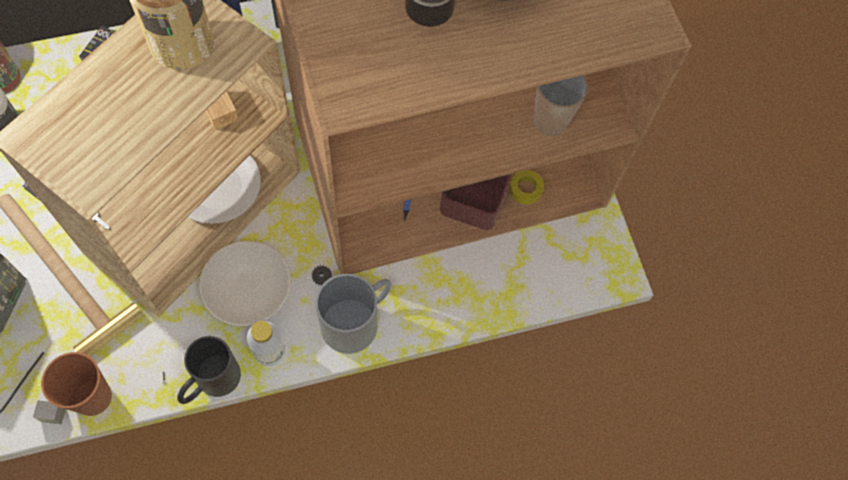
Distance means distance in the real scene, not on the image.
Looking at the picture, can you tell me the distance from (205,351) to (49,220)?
361 millimetres

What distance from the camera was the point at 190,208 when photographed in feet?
4.270

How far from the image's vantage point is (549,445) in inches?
88.23

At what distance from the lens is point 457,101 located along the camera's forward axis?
42.20 inches

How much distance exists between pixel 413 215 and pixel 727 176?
1353 mm

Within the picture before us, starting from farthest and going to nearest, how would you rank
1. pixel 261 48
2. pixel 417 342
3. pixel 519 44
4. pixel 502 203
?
pixel 502 203
pixel 417 342
pixel 261 48
pixel 519 44

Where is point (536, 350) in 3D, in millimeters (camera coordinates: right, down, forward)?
(285, 280, 2333)

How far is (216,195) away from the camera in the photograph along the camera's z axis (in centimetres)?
150.9

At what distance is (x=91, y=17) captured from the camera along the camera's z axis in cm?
183.8

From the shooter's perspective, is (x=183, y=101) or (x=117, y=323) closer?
(x=183, y=101)

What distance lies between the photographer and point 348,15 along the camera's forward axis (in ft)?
3.651

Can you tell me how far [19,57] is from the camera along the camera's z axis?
5.270ft

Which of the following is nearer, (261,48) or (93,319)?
(261,48)

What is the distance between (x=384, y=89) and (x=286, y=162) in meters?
0.497

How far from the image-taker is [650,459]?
223.8cm

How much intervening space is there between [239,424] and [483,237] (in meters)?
1.015

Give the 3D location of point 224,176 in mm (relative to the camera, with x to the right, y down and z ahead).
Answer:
(-287, -91, 1323)
